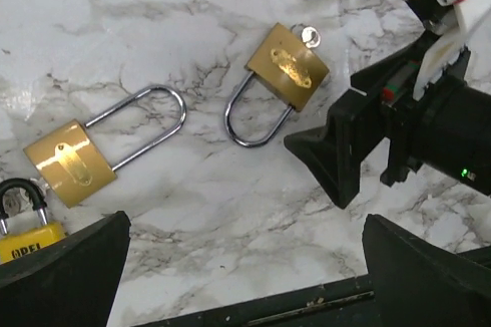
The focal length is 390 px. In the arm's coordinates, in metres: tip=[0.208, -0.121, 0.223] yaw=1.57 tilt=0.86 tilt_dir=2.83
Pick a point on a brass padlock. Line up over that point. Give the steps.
Brass padlock: pixel (66, 158)
Going straight down, the gripper lands at: (175, 180)
Gap right in the picture ≈ -0.084 m
Gap up in the picture ≈ 0.021 m
Picture right, in the arm's axes = (cos(yaw), sin(yaw)) = (cos(1.57), sin(1.57)) = (0.001, 1.000)
Picture up, in the arm's axes = (-sin(yaw), cos(yaw)) = (-1.000, 0.001)
Move = gap right × picture right + gap up × picture up = -0.084 × (0.001, 1.000) + 0.021 × (-1.000, 0.001) = (-0.021, -0.084) m
New position = tip + move = (0.208, -0.121) + (-0.021, -0.084) = (0.187, -0.205) m
Distance to move = √((-0.021)² + (-0.084)²) = 0.087 m
Lined up before moving (within 0.02 m)? 0.087 ≥ 0.02, so no
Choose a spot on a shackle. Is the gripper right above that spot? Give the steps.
Shackle: pixel (26, 185)
Going straight down, the gripper lands at: (175, 180)
Gap right in the picture ≈ -0.113 m
Gap up in the picture ≈ 0.001 m
Picture right, in the arm's axes = (cos(yaw), sin(yaw)) = (cos(1.57), sin(1.57)) = (0.001, 1.000)
Picture up, in the arm's axes = (-sin(yaw), cos(yaw)) = (-1.000, 0.001)
Move = gap right × picture right + gap up × picture up = -0.113 × (0.001, 1.000) + 0.001 × (-1.000, 0.001) = (-0.001, -0.113) m
New position = tip + move = (0.208, -0.121) + (-0.001, -0.113) = (0.207, -0.234) m
Distance to move = √((-0.001)² + (-0.113)²) = 0.113 m
Lined up (within 0.02 m)? 0.113 ≥ 0.02, so no
